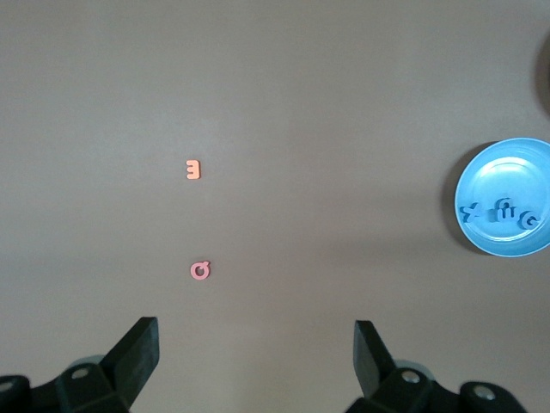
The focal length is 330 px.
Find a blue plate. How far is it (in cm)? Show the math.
Position in the image: (503, 188)
Endpoints: (502, 141), (502, 255)
Apparent span = 255 − 141 = 114 px
Actual span ≈ 19.1 cm
Depth = focal length × actual span ÷ apparent span = 330 × 19.1 ÷ 114 = 55.3 cm
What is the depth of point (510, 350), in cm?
60.5
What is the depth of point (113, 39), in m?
0.559
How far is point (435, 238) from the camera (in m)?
0.583
